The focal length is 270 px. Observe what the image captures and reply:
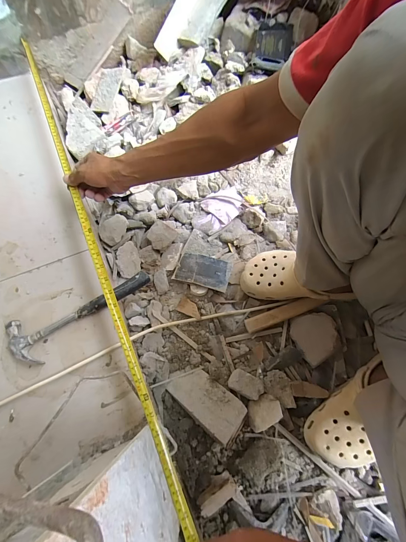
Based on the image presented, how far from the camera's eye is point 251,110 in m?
0.327

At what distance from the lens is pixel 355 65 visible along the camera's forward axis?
16.1cm

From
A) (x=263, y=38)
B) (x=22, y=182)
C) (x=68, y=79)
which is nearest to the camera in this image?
(x=22, y=182)

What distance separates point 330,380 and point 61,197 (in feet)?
2.295

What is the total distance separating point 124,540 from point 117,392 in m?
0.295

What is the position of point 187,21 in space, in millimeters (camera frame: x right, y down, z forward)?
(-40, -660, 706)

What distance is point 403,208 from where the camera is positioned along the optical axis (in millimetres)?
186

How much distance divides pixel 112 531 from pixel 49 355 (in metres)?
0.380

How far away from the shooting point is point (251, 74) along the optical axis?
2.390 ft

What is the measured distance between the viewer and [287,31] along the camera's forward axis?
71.9cm

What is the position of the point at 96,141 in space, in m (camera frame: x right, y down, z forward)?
(-0.286, -0.348, 0.720)

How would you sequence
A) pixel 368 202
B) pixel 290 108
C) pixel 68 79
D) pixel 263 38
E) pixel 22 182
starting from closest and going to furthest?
1. pixel 368 202
2. pixel 290 108
3. pixel 22 182
4. pixel 263 38
5. pixel 68 79

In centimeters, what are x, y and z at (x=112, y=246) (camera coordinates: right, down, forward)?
(-21.7, -5.9, 63.7)

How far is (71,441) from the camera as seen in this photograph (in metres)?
0.446

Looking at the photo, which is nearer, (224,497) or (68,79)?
(224,497)

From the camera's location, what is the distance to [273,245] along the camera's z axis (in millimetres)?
634

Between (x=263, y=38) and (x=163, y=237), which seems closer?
(x=163, y=237)

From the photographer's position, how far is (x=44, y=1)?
643 mm

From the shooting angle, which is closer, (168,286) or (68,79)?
(168,286)

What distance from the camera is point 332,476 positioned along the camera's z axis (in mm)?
483

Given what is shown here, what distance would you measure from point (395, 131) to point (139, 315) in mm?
517

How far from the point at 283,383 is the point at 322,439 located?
10.5 centimetres

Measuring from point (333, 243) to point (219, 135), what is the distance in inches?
8.16
